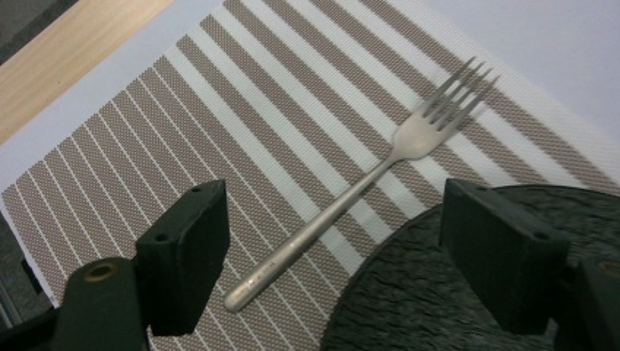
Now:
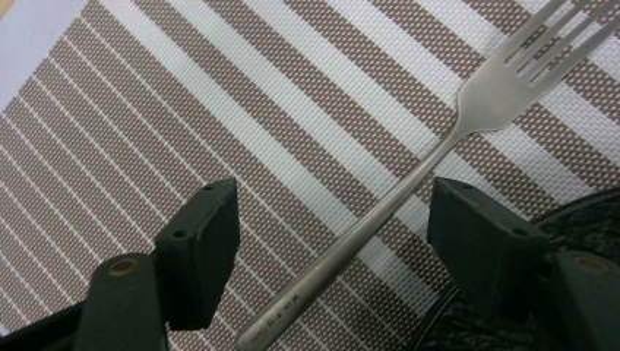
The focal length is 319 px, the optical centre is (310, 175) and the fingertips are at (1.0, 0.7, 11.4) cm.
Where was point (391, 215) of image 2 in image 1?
[344, 211]
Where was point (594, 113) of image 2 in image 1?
[479, 153]
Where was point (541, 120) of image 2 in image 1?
[446, 155]
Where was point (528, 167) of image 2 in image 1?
[438, 185]
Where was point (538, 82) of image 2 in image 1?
[443, 130]
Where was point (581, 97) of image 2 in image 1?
[471, 142]
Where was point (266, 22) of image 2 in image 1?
[270, 75]
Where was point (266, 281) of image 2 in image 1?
[252, 254]
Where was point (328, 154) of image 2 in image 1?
[304, 166]
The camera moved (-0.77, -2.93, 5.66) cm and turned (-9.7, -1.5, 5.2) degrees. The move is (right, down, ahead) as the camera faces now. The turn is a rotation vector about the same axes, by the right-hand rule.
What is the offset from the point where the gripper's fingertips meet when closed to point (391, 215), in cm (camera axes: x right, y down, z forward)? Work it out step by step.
In image 1: (344, 211)
Lens distortion: small
Corrected for the turn = (344, 211) rotated by (9.7, 1.5, -5.2) degrees = (353, 153)
Shift in y = 153 − 215 = -62 px
Pixels from centre = 153 − 175 = -22 px
Depth = (focal length × move down − pixels from centre × move ahead) / shift = (319 × (-2.93) − (-22) × 5.66) / (-62) = (-934.67 − (-124.52)) / (-62) = -810.15 / (-62) = 13.1 cm
Right of the camera = (x − centre x) × depth / focal length = (391 − 310) × 13.1 / 319 = 3.3 cm
Down from the camera = (y − centre y) × depth / focal length = (215 − 175) × 13.1 / 319 = 1.6 cm
Offset = (right, down, depth) − fingertips = (3.3, 1.6, 13.1) − (1.0, 0.7, 11.4) = (2.3, 0.9, 1.7) cm
Would the fingertips close on that exact spot? maybe
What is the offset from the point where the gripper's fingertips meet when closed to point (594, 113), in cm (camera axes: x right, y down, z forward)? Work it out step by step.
In image 1: (479, 153)
Lens distortion: small
Corrected for the turn = (479, 153) rotated by (9.7, 1.5, -5.2) degrees = (490, 80)
Shift in x = 490 − 594 = -104 px
Pixels from centre = 490 − 310 = 180 px
Depth = (focal length × move right − pixels from centre × move ahead) / shift = (319 × (-0.77) − 180 × 5.66) / (-104) = (-245.63 − 1018.8) / (-104) = -1264.43 / (-104) = 12.2 cm
Right of the camera = (x − centre x) × depth / focal length = (594 − 310) × 12.2 / 319 = 10.9 cm
Down from the camera = (y − centre y) × depth / focal length = (113 − 175) × 12.2 / 319 = -2.4 cm
Offset = (right, down, depth) − fingertips = (10.9, -2.4, 12.2) − (1.0, 0.7, 11.4) = (9.9, -3.1, 0.8) cm
Would the fingertips close on that exact spot? no
